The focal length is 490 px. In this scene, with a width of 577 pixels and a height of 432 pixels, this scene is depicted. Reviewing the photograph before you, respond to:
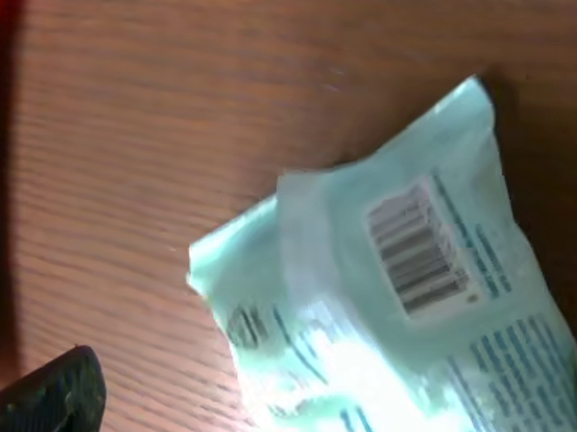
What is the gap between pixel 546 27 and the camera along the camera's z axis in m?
0.10

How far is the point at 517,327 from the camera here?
0.09 meters

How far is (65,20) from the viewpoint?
0.507 ft

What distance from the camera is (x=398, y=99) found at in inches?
4.61

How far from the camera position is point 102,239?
0.510ft

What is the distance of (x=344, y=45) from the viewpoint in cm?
12.1

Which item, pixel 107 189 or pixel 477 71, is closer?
pixel 477 71

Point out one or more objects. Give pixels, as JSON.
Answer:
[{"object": "mint-green packet", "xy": [409, 327]}]

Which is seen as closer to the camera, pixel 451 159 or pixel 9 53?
pixel 451 159

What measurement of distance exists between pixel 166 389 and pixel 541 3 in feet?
0.47

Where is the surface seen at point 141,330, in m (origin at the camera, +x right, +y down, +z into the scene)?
(-0.044, 0.035, 0.152)

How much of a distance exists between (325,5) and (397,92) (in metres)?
0.03

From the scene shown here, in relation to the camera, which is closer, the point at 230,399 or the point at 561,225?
the point at 561,225

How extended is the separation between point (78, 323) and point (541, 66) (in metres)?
0.15

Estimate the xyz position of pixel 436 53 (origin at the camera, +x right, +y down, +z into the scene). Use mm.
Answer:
(35, -39, 113)

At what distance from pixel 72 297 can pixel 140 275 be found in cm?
2.8

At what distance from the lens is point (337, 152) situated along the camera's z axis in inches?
4.88

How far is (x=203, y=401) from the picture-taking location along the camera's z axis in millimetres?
146
